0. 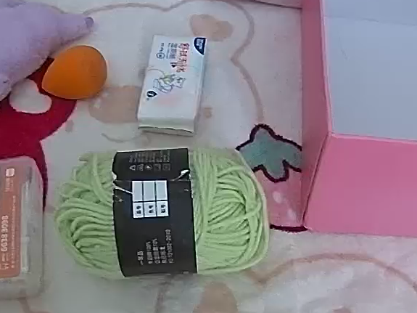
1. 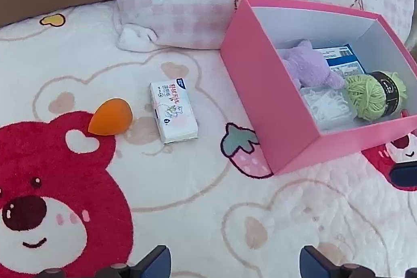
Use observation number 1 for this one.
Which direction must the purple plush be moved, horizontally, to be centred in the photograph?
left
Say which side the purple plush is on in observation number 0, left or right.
left
